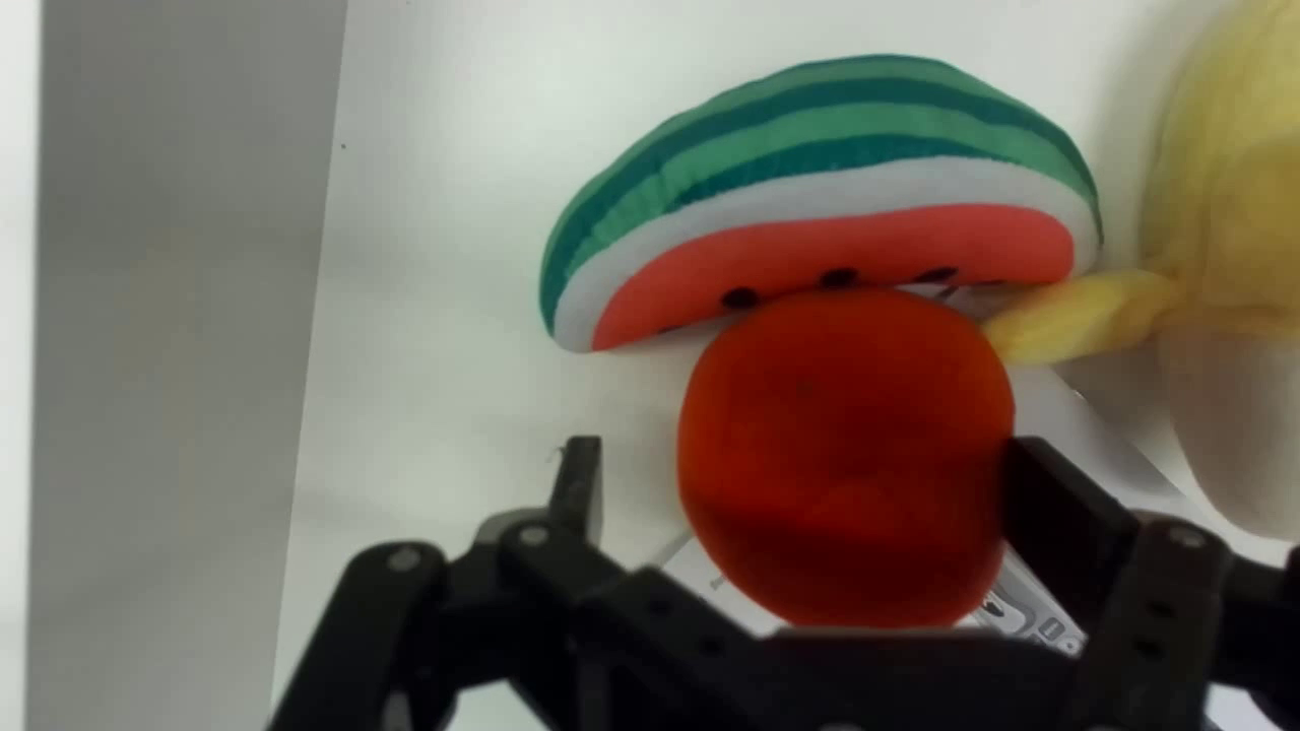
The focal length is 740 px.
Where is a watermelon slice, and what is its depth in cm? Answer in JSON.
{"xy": [864, 171], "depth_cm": 14.9}
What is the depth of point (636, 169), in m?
0.16
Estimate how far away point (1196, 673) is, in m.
0.08
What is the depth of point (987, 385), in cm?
15.3
